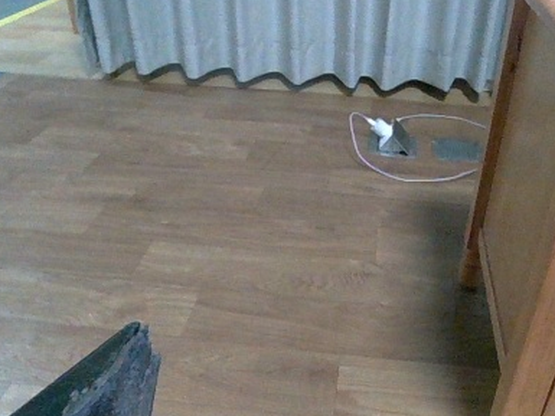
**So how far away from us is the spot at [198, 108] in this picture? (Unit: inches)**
64 inches.

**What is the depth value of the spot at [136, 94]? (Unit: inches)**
It's 67 inches away.

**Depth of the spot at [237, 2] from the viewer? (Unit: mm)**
1635 millimeters or so.

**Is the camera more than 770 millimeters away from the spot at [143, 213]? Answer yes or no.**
yes

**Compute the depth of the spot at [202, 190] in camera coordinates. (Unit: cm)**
Its depth is about 124 centimeters.

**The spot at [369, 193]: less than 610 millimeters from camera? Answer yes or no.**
no

